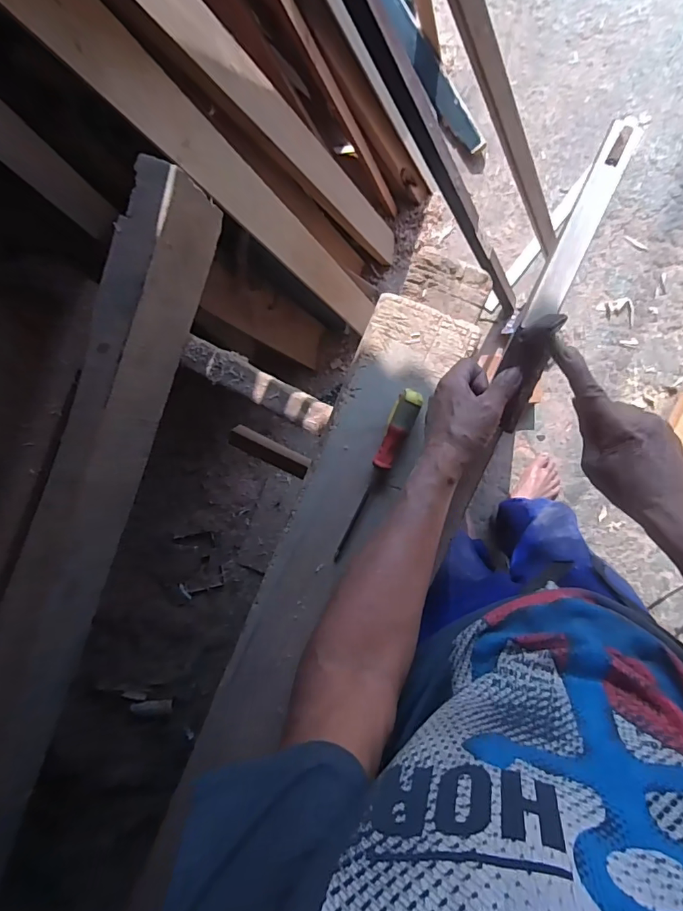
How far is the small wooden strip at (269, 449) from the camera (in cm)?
82.5
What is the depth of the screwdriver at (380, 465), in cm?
59.6
